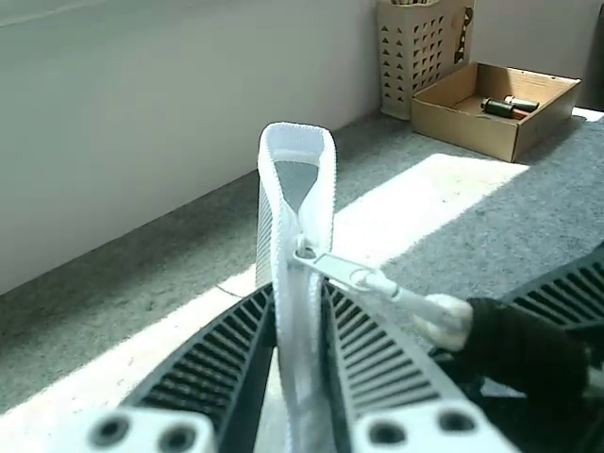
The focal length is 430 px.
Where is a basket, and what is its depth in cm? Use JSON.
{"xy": [420, 52], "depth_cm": 57.4}
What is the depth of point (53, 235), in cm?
45.7
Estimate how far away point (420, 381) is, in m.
0.086
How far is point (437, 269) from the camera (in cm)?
38.6
